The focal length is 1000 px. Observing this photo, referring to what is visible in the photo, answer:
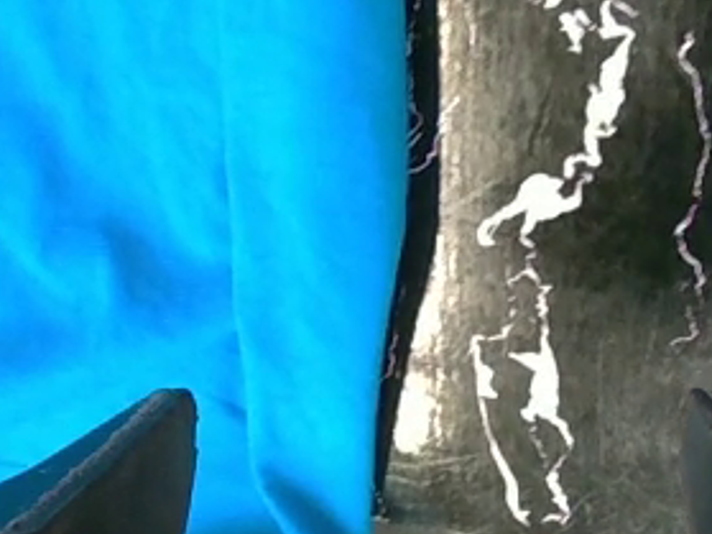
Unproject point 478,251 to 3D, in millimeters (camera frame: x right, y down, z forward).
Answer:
(25, -3, 203)

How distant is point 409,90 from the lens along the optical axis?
0.198 meters

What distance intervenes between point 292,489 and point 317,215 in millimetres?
63

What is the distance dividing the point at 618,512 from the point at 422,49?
10.4 centimetres

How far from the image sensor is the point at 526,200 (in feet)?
0.644

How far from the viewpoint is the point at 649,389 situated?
19.6 cm

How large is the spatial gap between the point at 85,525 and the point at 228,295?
109 millimetres

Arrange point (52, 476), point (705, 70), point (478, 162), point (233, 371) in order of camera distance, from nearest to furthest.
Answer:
point (52, 476) → point (705, 70) → point (478, 162) → point (233, 371)

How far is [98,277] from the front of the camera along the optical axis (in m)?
0.221

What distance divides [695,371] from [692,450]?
0.174 ft

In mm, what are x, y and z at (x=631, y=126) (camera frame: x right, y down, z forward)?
(52, -26, 184)

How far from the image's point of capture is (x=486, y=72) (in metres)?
0.193

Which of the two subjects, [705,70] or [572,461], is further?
[572,461]

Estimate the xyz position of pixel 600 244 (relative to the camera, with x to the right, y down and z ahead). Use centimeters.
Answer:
(4.8, -0.4, 19.2)

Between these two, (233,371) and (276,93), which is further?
(233,371)

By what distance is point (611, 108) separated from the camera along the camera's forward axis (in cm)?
18.5

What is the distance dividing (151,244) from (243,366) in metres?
0.033

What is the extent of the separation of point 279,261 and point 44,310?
0.059 m

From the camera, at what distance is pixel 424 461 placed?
0.728ft

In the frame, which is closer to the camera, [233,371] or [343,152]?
[343,152]

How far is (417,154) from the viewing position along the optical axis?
0.203 m

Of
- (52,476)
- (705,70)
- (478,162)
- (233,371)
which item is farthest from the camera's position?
(233,371)

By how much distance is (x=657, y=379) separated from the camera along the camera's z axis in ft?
0.639
